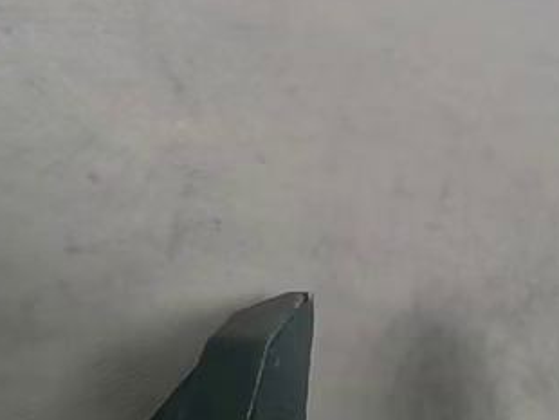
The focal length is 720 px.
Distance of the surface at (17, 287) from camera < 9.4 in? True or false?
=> True
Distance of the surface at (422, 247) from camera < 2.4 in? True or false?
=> False
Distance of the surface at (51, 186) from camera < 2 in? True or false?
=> False
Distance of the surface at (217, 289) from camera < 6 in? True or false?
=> True
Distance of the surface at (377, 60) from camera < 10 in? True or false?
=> True
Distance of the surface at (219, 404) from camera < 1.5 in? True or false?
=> False
